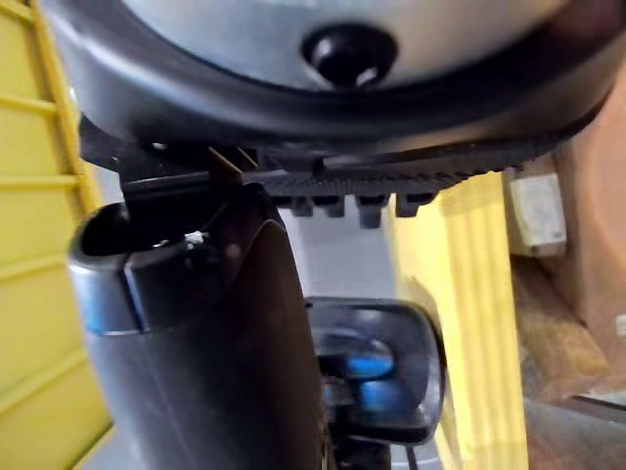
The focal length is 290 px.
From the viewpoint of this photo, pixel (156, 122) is 5.1 cm away.
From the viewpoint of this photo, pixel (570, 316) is 46.7 cm away.
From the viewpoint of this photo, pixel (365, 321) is 24.9 cm away.
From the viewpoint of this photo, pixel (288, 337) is 7.4 cm away.
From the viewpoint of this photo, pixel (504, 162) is 6.4 cm away.
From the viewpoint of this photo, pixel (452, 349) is 22.0 cm away.
